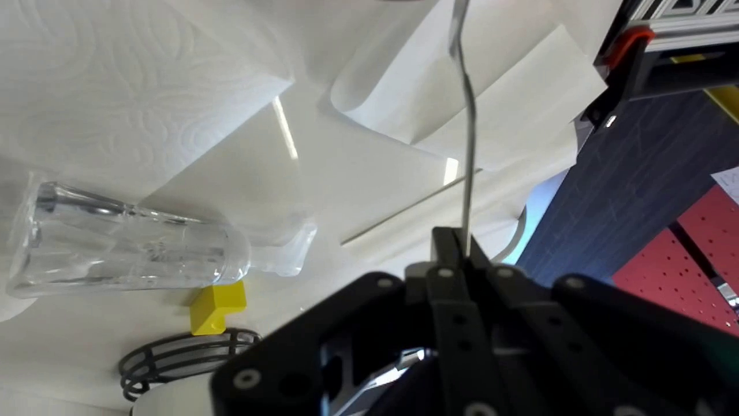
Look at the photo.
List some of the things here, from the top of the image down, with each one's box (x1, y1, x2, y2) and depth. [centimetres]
1. white paper towel: [0, 0, 290, 202]; 18.7 cm
2. white paper towel: [331, 0, 605, 170]; 26.6 cm
3. white paper towel: [342, 122, 577, 275]; 42.0 cm
4. clear plastic bottle: [8, 182, 252, 298]; 23.4 cm
5. yellow plastic block: [190, 281, 247, 336]; 37.8 cm
6. black wire basket: [118, 328, 261, 402]; 45.3 cm

